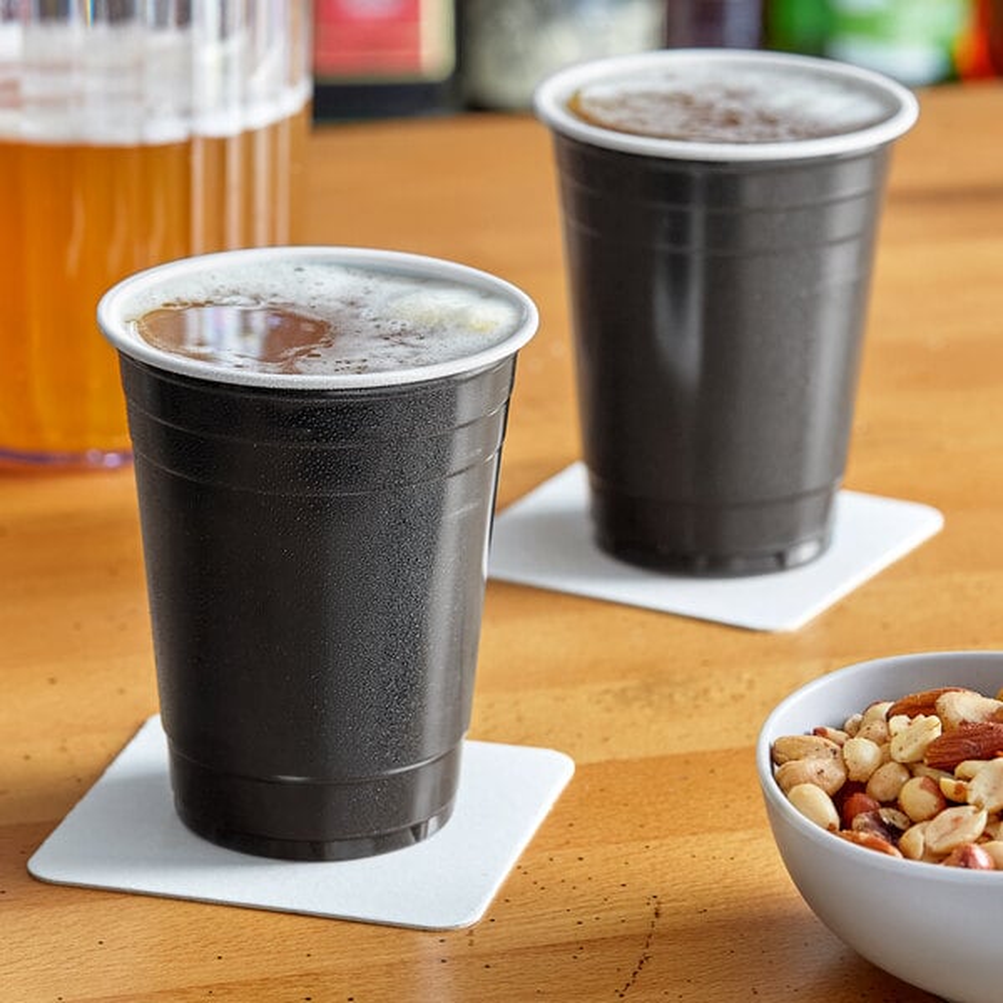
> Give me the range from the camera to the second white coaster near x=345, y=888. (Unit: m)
Roughly 0.731 m.
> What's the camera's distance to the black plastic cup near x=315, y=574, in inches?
Depth: 28.0 in.
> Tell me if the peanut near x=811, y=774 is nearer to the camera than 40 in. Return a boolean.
True
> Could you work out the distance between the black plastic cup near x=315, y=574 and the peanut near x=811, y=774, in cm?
The distance is about 11.5 cm.
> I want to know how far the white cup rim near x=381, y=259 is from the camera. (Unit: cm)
Approximately 76.8 cm.
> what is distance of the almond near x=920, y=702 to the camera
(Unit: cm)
I'd say 72.2 cm.
